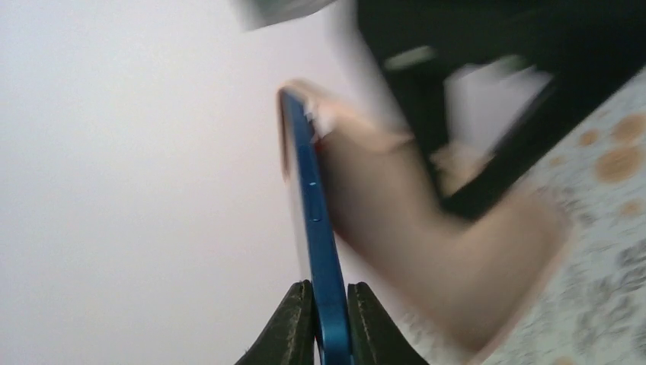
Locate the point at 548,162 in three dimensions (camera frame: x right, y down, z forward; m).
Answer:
(0.266, -0.023, 0.387)

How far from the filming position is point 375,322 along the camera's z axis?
2.63 inches

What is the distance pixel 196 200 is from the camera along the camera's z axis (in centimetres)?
43.3

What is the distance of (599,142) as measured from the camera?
0.340 metres

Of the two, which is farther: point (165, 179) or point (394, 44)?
point (165, 179)

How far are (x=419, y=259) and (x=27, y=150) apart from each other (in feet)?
1.607

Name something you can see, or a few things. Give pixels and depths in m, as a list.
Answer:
- pink phone case (435, 236): 0.117 m
- blue-edged phone (311, 198): 0.110 m

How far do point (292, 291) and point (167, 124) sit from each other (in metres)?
0.395

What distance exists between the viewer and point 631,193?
286mm

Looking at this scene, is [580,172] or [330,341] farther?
[580,172]

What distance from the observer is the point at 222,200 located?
437 millimetres

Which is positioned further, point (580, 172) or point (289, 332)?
point (580, 172)

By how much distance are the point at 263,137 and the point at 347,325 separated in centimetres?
37.6

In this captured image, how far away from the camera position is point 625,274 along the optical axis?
25.9cm

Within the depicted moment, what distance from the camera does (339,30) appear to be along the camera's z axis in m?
0.421

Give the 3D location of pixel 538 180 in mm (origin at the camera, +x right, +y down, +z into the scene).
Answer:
(254, -1, 386)

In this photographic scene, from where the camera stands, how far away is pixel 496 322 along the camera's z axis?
0.113 meters

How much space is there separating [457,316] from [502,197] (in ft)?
0.167
